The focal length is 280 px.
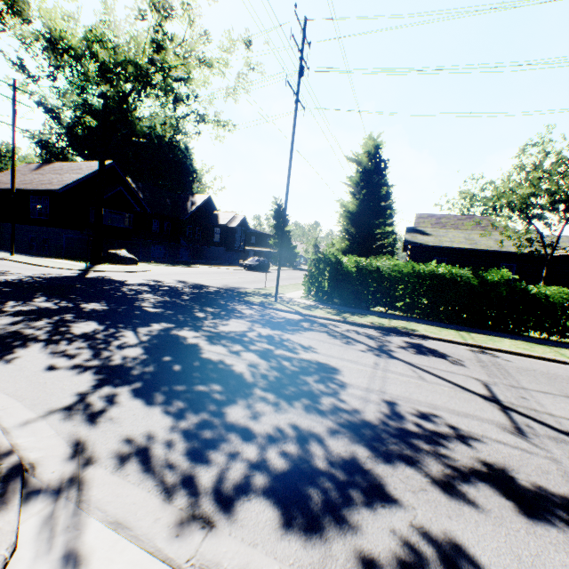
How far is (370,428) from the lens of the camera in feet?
12.6

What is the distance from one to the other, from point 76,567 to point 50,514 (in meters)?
0.57

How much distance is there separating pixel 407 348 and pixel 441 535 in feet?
19.7

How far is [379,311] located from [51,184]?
32294 mm

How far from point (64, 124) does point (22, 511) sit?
6608cm

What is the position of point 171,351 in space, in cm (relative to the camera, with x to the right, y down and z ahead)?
(-234, 138, 586)

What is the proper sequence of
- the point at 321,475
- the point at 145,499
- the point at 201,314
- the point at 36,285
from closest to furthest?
the point at 145,499 < the point at 321,475 < the point at 201,314 < the point at 36,285

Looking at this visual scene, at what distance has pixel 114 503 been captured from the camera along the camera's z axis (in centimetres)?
235

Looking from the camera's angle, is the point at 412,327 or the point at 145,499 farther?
the point at 412,327

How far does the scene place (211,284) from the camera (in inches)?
679

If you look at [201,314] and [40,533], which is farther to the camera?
[201,314]

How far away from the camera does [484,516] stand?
8.55 ft

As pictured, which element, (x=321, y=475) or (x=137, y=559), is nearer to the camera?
(x=137, y=559)

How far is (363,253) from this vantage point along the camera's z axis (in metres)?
19.3

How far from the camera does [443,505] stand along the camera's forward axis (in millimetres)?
2682

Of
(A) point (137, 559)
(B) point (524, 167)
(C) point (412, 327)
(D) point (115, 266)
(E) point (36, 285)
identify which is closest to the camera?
(A) point (137, 559)

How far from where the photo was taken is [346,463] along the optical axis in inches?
123

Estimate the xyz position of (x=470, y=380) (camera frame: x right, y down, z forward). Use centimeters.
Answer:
(397, 204, 607)

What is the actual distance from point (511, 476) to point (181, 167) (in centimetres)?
6640

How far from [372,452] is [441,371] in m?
3.98

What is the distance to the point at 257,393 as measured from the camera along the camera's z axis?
4.47 meters

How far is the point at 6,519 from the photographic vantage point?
2049 mm

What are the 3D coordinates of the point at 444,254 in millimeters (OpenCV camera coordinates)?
(14110, -2619, 25016)
